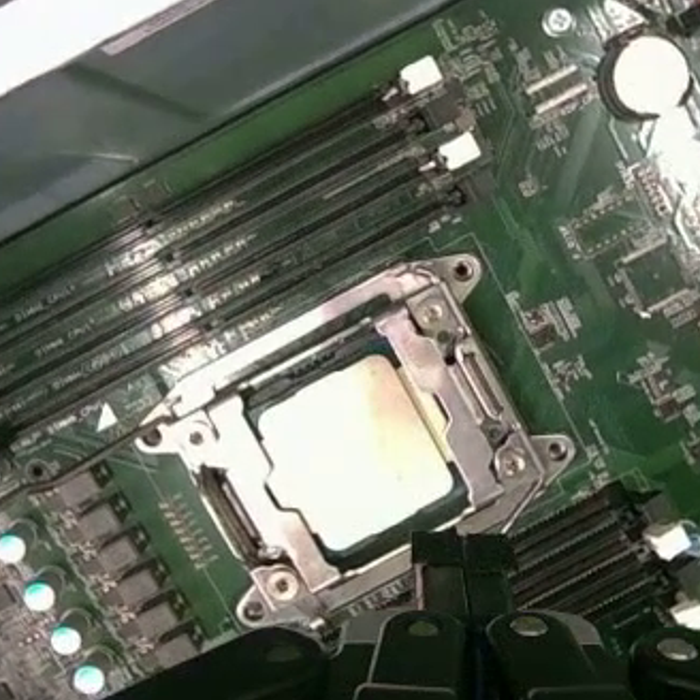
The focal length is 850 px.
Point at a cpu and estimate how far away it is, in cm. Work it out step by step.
Location: (348, 447)
Edges: (274, 499), (421, 417)
Size in the image = sqrt((421 - 274)^2 + (499 - 417)^2) = 168 px
Physical size: about 4.5 cm
Distance from the camera = focal length * physical size / size in the image = 850 * 4.5 / 168 = 22.8 cm
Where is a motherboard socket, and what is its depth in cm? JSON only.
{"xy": [466, 363], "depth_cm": 22.5}
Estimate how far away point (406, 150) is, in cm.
22.2
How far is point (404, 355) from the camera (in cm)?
22.3
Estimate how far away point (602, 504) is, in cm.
23.0
